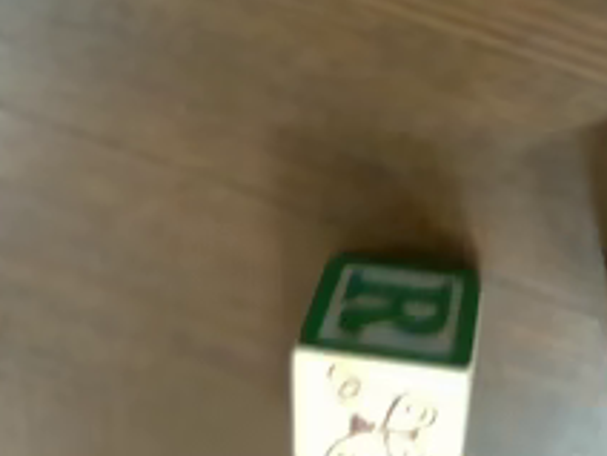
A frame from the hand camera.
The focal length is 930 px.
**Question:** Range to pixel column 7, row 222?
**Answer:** Estimated at 19.5cm.

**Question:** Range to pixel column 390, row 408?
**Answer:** Estimated at 15.7cm.

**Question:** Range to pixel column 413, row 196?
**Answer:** Estimated at 16.9cm.

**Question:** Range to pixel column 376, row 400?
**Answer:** Estimated at 15.7cm.

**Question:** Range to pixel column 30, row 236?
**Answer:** Estimated at 19.5cm.

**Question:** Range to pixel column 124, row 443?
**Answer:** Estimated at 22.2cm.

